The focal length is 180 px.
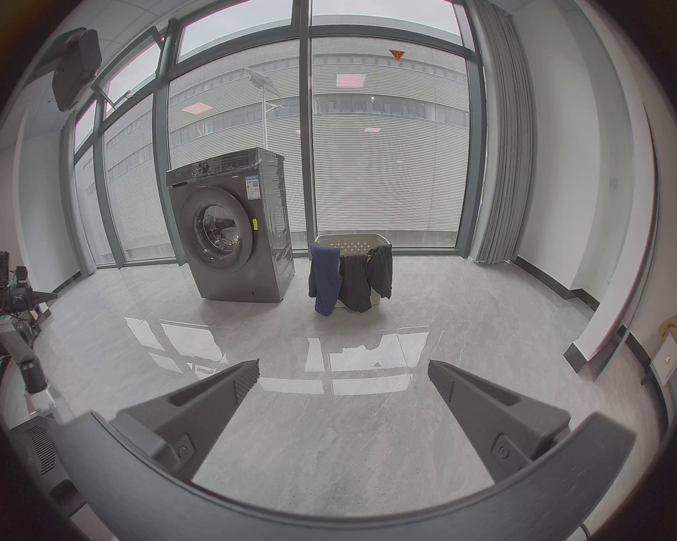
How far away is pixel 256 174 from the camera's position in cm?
71.4

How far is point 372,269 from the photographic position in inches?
33.36

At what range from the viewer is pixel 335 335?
0.825m

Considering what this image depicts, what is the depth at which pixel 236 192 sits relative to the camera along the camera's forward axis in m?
0.747

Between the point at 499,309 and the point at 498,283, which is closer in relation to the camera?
the point at 499,309

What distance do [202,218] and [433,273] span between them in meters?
1.585

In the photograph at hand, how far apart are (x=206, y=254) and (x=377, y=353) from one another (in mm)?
1014

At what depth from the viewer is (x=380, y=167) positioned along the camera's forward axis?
4.562 feet

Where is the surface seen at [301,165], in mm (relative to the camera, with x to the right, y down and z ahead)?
(-301, -845, 1345)

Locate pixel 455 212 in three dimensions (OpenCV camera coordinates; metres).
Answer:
(1.134, -0.559, 1.559)

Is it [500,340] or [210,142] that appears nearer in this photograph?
[500,340]

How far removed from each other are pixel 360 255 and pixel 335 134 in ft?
3.637

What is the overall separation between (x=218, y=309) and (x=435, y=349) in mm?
1192

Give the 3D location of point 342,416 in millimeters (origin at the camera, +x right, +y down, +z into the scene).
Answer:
(11, 471, 494)

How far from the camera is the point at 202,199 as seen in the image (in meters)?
0.746

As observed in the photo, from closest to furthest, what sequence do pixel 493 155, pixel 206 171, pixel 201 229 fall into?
pixel 206 171 → pixel 201 229 → pixel 493 155

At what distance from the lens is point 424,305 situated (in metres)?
0.996

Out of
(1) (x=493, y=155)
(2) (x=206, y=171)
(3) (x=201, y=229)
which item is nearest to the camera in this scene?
(2) (x=206, y=171)

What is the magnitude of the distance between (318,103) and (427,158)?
1.016 m

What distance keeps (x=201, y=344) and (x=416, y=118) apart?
2.145m

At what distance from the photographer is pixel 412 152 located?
1.324 m

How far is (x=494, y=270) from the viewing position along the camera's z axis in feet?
4.461

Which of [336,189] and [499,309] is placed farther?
[336,189]
